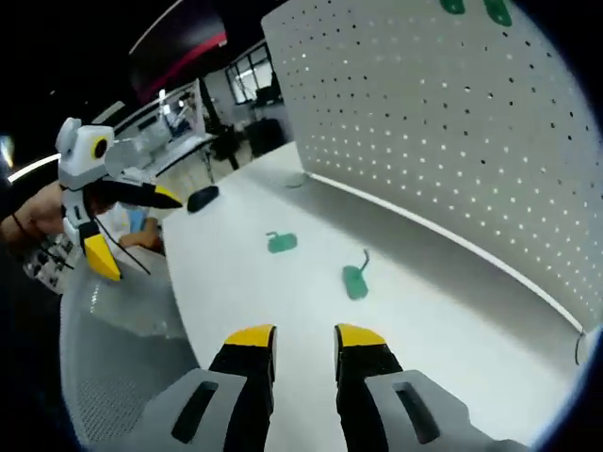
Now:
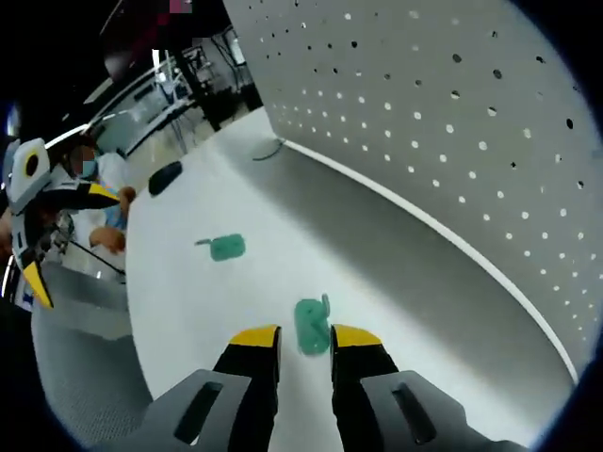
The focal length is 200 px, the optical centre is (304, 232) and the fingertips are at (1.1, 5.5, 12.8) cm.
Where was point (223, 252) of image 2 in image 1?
[278, 246]
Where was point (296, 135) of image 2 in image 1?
[322, 169]
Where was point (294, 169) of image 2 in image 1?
[324, 195]
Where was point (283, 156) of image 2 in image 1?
[311, 186]
